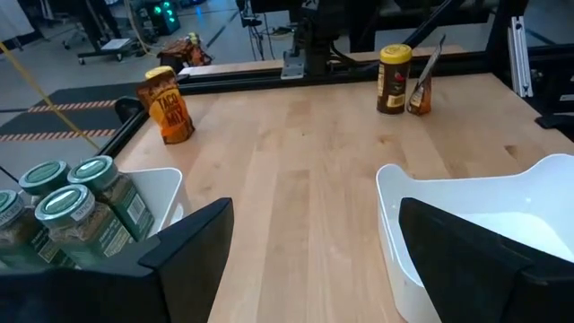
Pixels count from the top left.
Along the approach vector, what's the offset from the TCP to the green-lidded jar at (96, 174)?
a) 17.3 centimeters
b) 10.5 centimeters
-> a
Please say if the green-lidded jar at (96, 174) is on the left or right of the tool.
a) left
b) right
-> a
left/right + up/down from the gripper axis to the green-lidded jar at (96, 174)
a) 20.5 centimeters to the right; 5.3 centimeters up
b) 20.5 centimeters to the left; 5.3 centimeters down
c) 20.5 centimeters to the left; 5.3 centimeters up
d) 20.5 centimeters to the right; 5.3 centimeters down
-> b
